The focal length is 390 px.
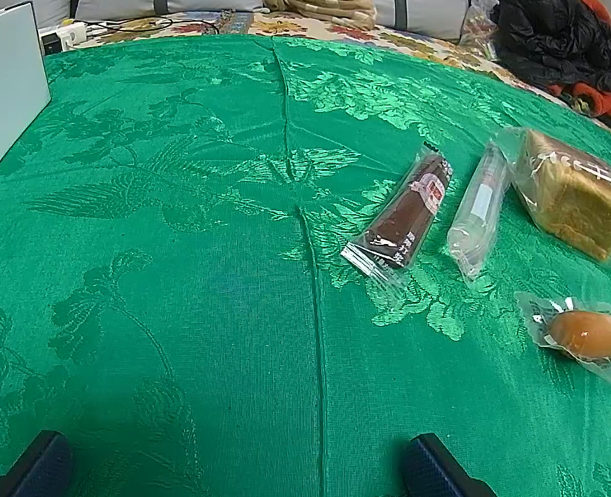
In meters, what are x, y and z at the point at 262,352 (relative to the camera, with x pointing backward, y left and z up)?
(-0.128, 0.014, -0.035)

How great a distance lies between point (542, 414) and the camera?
125mm

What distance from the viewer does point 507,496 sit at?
0.327ft

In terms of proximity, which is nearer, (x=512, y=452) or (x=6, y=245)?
(x=512, y=452)

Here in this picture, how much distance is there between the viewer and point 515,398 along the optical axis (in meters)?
0.128

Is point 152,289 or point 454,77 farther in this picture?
point 454,77

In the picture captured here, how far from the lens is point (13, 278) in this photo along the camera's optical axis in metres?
0.135

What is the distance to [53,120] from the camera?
0.250m

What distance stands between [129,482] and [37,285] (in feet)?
0.308

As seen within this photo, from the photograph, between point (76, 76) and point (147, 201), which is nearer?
point (147, 201)

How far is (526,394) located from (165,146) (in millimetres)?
227

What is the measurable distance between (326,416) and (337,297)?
50 millimetres

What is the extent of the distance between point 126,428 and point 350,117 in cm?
25.2

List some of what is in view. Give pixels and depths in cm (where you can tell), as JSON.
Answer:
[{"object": "clear tube pack", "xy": [479, 208]}, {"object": "dark chocolate bar", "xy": [406, 215], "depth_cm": 17.2}, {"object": "green patterned cloth", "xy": [167, 300], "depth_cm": 13.8}, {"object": "bagged bread loaf", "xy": [574, 192]}]

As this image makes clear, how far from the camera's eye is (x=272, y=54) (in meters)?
0.386

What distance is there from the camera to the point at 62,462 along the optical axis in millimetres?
81

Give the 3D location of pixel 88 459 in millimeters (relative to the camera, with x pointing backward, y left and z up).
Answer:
(-90, 63, -61)

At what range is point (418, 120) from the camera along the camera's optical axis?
0.989 ft
